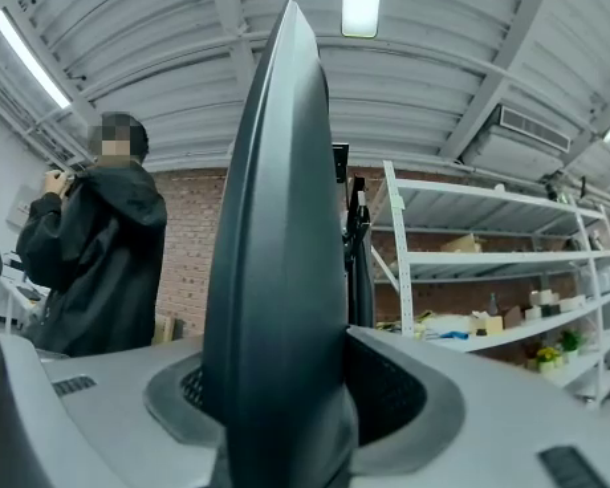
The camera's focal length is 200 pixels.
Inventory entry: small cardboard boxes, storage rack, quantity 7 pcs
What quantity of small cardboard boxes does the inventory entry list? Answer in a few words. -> 7 pcs
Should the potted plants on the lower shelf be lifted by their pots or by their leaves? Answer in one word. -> Pots
From point (430, 175), how far is the box at (466, 245)? Write numbers in words. -> one hundred eight centimetres
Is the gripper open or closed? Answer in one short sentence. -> I can't tell from this view whether the gripper is open or closed.
Less than 60 centimetres from the camera: is that where the box at (466, 245) is? -> no
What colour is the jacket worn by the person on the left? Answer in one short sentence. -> The jacket is black.
